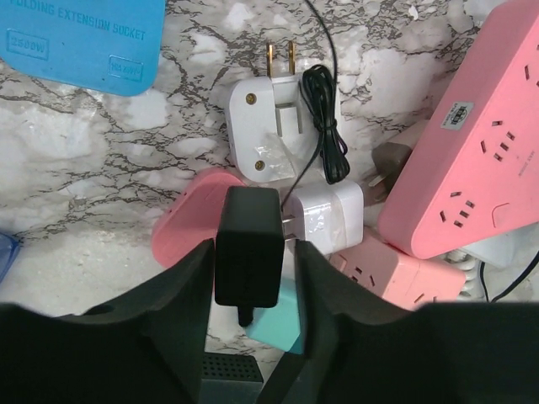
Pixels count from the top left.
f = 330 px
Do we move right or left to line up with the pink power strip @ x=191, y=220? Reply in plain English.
The answer is left.
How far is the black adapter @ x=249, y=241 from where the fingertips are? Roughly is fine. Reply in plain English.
Estimated at 2cm.
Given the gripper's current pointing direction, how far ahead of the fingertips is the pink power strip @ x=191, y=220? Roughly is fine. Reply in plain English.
About 3cm along the axis.
